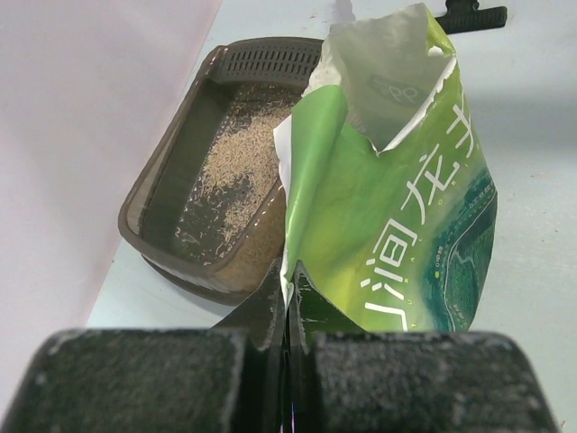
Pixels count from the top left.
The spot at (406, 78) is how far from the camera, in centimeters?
19.3 centimeters
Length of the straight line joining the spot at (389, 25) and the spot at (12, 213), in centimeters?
54.7 centimeters
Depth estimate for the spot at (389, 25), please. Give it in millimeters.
181 millimeters
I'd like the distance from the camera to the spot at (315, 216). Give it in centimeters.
15.2 centimeters
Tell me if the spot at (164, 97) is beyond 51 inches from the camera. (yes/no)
no
